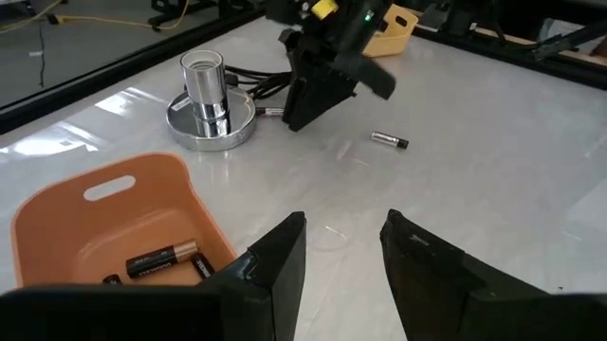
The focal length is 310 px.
<question>Could you estimate how far the point at <111, 201> is from the camera? Tell me briefly.</question>
<answer>23.2 cm from the camera.</answer>
<question>How far do you reckon the point at <201, 245> is from the point at <445, 134>? Tell me briefly.</question>
<answer>About 31.4 cm apart.</answer>
<question>Need depth of the point at <488, 160> from the camera. Tell me briefly.</question>
<answer>The depth is 35.8 cm.</answer>
<question>From this vantage point, how far off is the point at <445, 134>? Tell me briefly.</question>
<answer>Around 38.5 cm.</answer>
<question>Between the point at <488, 160> and the point at <358, 183>, how far is it? Tell me briefly.</question>
<answer>roughly 16.9 cm</answer>
<question>Looking at this photo, what's the depth of the point at <358, 183>? Tell me briefly.</question>
<answer>The point at <358, 183> sits about 31.3 cm away.</answer>
<question>From the camera, how far is the point at <294, 248>? Tell me briefly.</question>
<answer>Depth: 8.2 cm.</answer>
